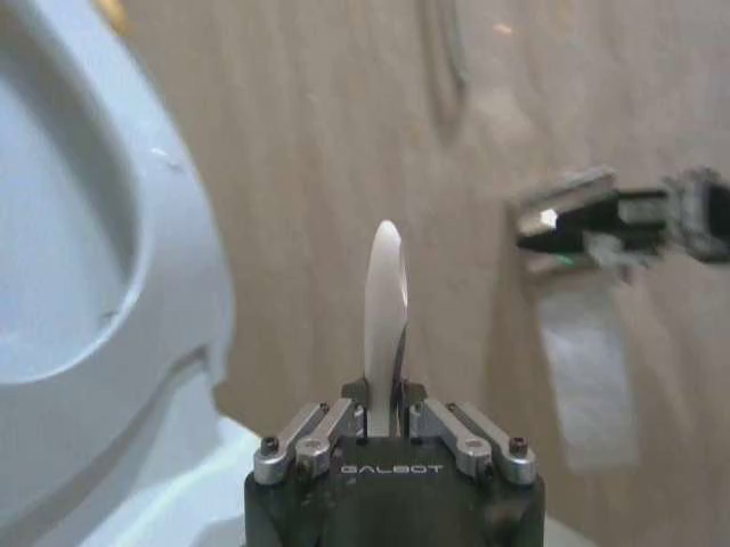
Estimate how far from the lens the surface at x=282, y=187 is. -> around 691 mm
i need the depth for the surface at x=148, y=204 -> around 329 mm
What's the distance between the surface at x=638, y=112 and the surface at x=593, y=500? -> around 476 mm
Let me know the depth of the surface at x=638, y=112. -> around 550 mm
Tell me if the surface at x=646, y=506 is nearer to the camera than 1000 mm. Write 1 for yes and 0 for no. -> 1
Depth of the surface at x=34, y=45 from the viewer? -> around 316 mm
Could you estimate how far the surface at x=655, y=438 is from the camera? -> around 592 mm
